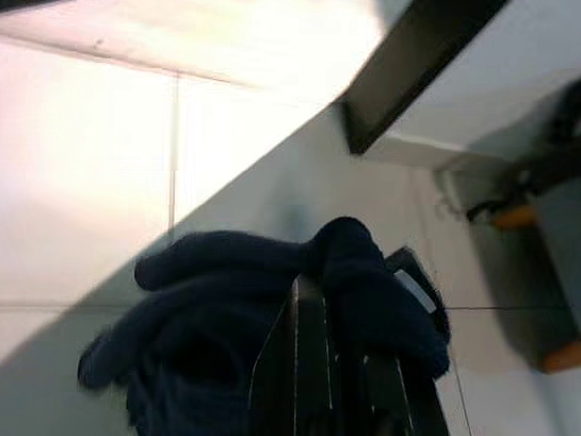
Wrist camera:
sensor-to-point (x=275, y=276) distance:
128 mm
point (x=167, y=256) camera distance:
168 mm
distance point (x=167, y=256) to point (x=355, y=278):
101 mm
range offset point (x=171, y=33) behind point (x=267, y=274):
714 mm
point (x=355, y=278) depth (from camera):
86 mm
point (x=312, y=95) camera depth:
1007 mm
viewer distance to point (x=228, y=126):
892 mm
